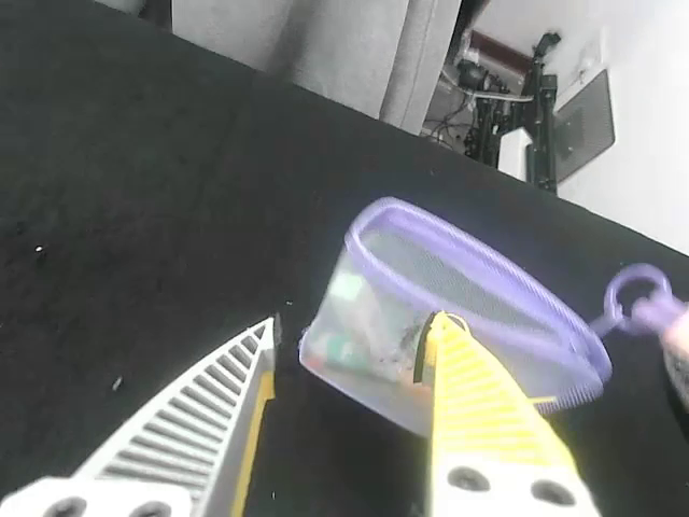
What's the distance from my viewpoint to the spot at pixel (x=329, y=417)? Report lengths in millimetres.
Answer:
372 millimetres
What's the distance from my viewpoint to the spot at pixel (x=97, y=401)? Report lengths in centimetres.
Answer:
33.1 centimetres
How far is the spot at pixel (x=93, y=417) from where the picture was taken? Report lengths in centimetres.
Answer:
32.6 centimetres
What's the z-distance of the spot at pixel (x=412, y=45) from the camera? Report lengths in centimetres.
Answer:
63.8 centimetres
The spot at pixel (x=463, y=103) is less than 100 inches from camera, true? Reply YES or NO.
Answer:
YES
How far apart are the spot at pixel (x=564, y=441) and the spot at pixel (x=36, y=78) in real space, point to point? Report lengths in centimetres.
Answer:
55.0 centimetres
